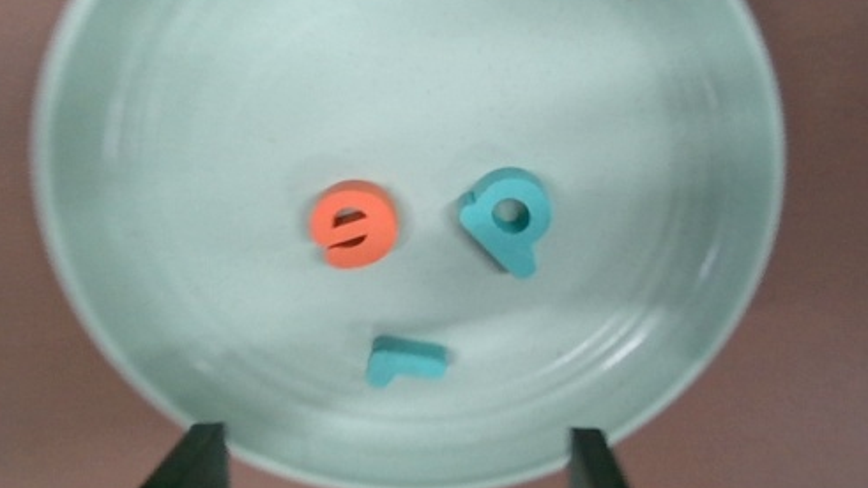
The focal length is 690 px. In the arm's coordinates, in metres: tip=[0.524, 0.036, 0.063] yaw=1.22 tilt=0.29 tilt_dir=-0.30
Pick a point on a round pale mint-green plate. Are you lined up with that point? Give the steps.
Round pale mint-green plate: at (414, 4)
Going straight down, the gripper lands at: (409, 308)
Gap right in the image: about 0.004 m
Gap up in the image: about 0.096 m
Image right, in the arm's axes = (cos(yaw), sin(yaw)) = (cos(1.22), sin(1.22)) = (0.344, 0.939)
Image up, in the arm's axes = (-sin(yaw), cos(yaw)) = (-0.939, 0.344)
Move = gap right * image right + gap up * image up = 0.004 * (0.344, 0.939) + 0.096 * (-0.939, 0.344) = (-0.089, 0.037) m
Target = tip + move = (0.524, 0.036) + (-0.089, 0.037) = (0.435, 0.073) m
Length of the move = sqrt((-0.089)^2 + 0.037^2) = 0.096 m
Lined up (within 0.02 m)? 0.096 >= 0.02, so no
